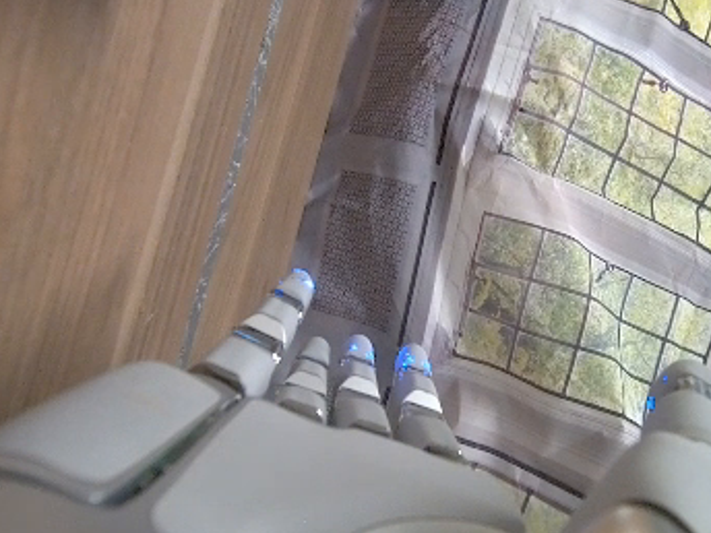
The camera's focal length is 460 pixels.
<question>How far off is pixel (x=486, y=403) from whoever took this picture? (Unit: cm)</question>
<answer>52.7</answer>
<question>Order pixel (x=222, y=147) and pixel (x=466, y=100) by distance to the camera: which is closest?</question>
<answer>pixel (x=222, y=147)</answer>
<question>Quick sanity check: pixel (x=639, y=242) more than 100 centimeters out from the camera? (yes/no)</question>
<answer>No</answer>
